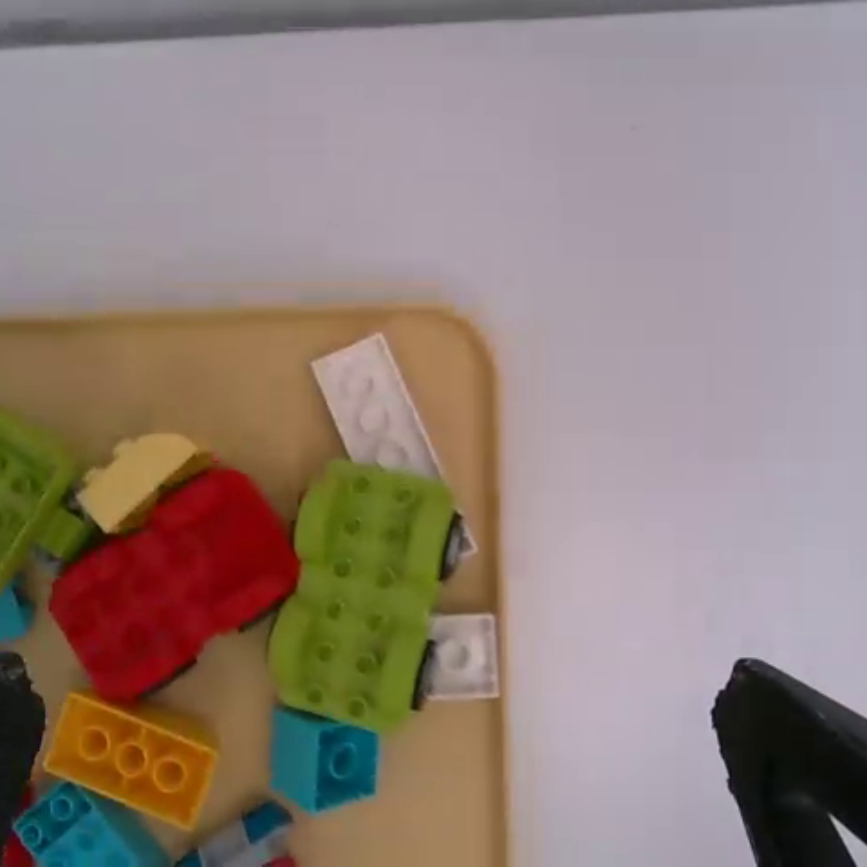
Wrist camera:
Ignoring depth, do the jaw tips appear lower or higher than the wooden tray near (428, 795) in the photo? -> The jaw tips are higher in the photo.
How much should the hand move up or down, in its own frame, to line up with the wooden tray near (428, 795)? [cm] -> Move the gripper 18cm down.
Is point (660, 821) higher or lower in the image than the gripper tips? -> In the image, point (660, 821) appears lower than the gripper tips.
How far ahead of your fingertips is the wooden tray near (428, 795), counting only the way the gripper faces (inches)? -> The wooden tray near (428, 795): 5in.
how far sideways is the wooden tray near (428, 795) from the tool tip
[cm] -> Approximately 2cm to the right.
